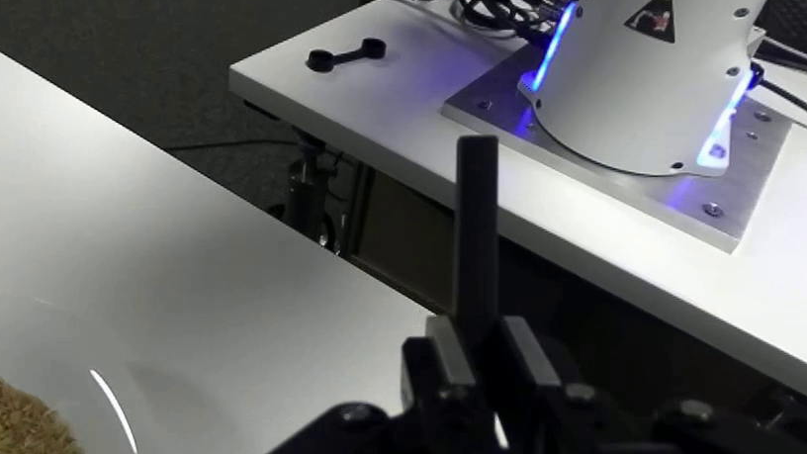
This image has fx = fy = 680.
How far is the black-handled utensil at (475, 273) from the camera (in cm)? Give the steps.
Physical size ≈ 5.4 cm
Endpoints: (475, 135), (475, 353)
Size in pixels = 353 − 135 = 218 px
Depth = focal length × physical size ÷ size in pixels = 680 × 5.4 ÷ 218 = 16.8 cm
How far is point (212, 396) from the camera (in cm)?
37.1
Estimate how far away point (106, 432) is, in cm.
32.1
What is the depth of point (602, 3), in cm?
51.1
